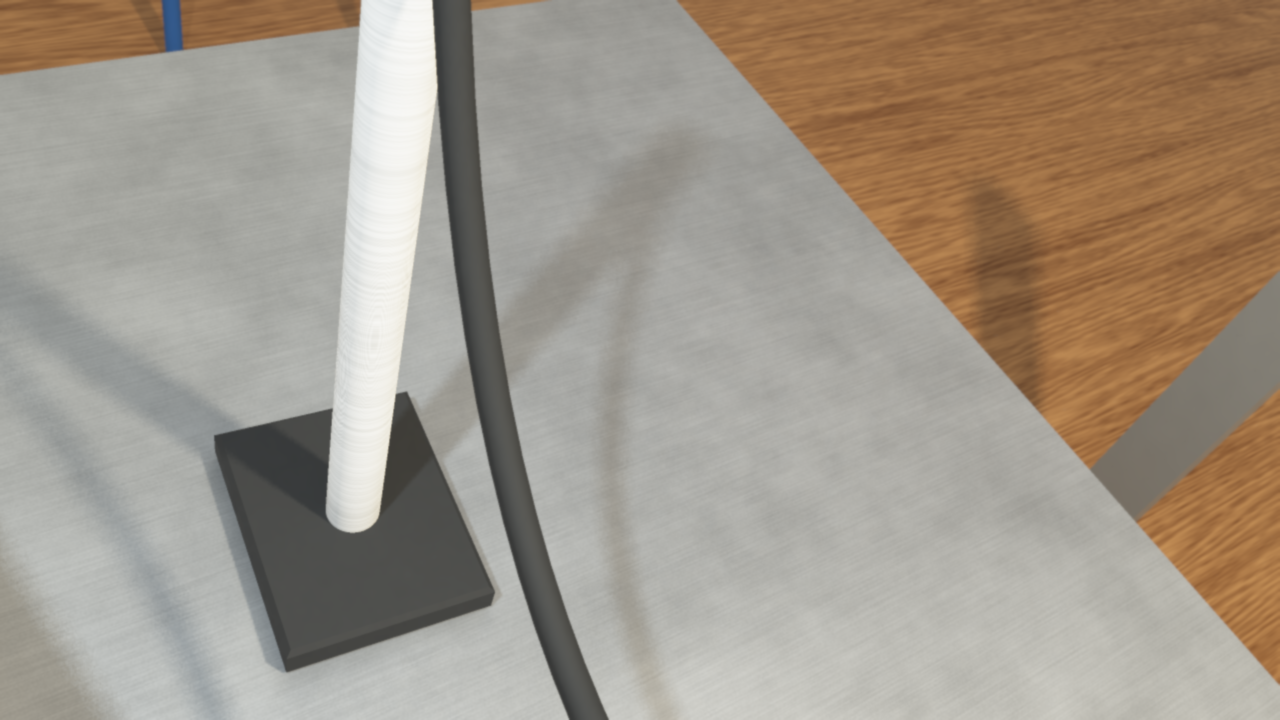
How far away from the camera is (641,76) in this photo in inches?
26.77

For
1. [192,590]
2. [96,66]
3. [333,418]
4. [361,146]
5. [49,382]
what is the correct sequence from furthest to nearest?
[96,66], [49,382], [192,590], [333,418], [361,146]

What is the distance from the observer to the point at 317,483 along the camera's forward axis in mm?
441

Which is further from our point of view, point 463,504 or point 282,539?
point 463,504

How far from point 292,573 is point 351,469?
1.92 inches

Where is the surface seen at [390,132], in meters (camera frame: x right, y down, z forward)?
(-0.062, -0.056, 0.287)

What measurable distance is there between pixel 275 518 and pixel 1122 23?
9.618ft

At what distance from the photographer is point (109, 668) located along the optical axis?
0.394 meters

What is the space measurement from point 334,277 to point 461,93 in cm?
29.5

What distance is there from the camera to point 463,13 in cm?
24.3

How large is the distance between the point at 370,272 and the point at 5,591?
0.194 metres

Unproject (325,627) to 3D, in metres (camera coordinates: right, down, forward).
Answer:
(-0.110, 0.094, 0.406)

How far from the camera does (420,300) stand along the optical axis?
53.1cm

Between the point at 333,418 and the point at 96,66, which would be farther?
the point at 96,66

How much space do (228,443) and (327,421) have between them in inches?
1.50

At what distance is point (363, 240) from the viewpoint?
0.317m

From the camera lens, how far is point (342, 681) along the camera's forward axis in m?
0.411

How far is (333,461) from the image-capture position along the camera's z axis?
0.403m

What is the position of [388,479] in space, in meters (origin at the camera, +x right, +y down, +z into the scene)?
(-0.098, 0.046, 0.450)

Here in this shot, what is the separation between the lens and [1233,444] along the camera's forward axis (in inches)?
78.71

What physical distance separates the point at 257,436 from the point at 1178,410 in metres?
1.213

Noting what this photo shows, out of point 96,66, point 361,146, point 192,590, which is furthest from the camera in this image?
point 96,66
